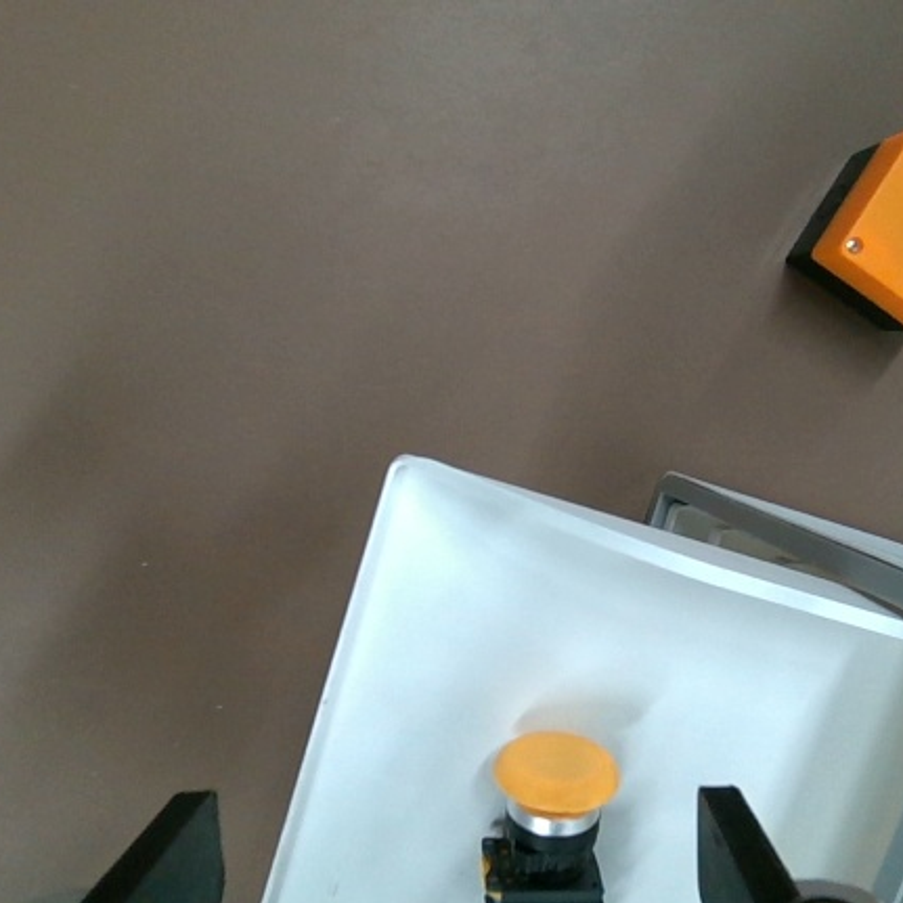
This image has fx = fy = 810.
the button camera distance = 250 millimetres
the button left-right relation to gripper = right
